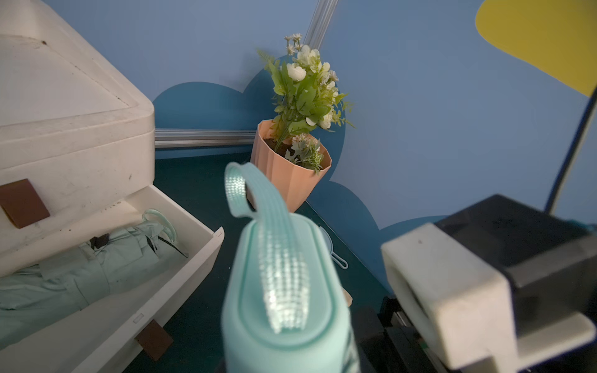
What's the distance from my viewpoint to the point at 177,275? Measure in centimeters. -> The depth is 23.2 centimeters.
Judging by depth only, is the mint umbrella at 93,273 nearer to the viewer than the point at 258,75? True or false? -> true
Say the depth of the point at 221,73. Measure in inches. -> 20.2 inches or so.
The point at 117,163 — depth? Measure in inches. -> It's 8.8 inches away.
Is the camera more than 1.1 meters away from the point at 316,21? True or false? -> false
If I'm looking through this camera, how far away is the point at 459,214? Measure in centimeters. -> Roughly 7.7 centimeters.
